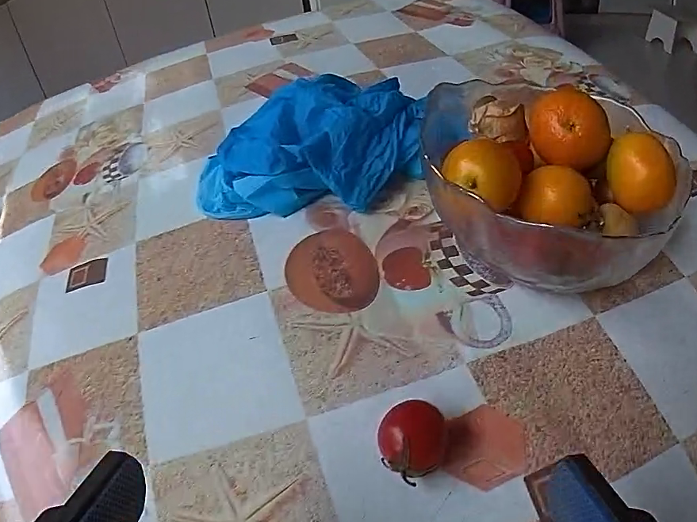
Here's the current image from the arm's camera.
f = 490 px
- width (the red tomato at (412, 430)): 23 mm
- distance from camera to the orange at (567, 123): 188 mm
